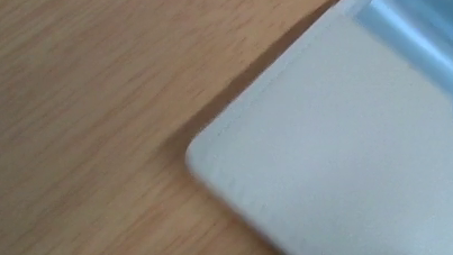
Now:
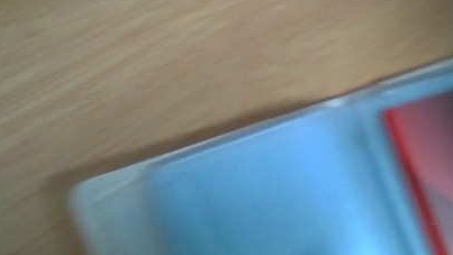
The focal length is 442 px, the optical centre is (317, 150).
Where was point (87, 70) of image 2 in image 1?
[2, 46]
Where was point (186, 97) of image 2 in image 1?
[116, 58]
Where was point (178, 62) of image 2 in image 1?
[104, 23]
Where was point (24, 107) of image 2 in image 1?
out of view
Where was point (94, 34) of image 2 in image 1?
[9, 9]
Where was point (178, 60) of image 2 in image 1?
[104, 21]
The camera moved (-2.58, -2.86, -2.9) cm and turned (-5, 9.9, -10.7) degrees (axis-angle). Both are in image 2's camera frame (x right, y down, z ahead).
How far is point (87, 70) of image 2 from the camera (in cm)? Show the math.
In image 1: (2, 46)
Lens distortion: small
Corrected for the turn = (2, 46) rotated by (5, -9.9, 10.7) degrees = (-109, -92)
Shift in x = -109 - 87 = -196 px
Pixels from centre = -109 - 317 = -426 px
Depth = (focal length × move right - pixels from centre × move ahead) / shift = (442 × (-2.58) - (-426) × (-2.9)) / (-196) = (-1140.36 - 1235.4) / (-196) = -2375.76 / (-196) = 12.1 cm
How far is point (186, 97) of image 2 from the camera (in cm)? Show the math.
In image 1: (116, 58)
Lens distortion: small
Corrected for the turn = (116, 58) rotated by (5, -9.9, 10.7) degrees = (36, -43)
Shift in x = 36 - 186 = -150 px
Pixels from centre = 36 - 317 = -281 px
Depth = (focal length × move right - pixels from centre × move ahead) / shift = (442 × (-2.58) - (-281) × (-2.9)) / (-150) = (-1140.36 - 814.9) / (-150) = -1955.26 / (-150) = 13.0 cm
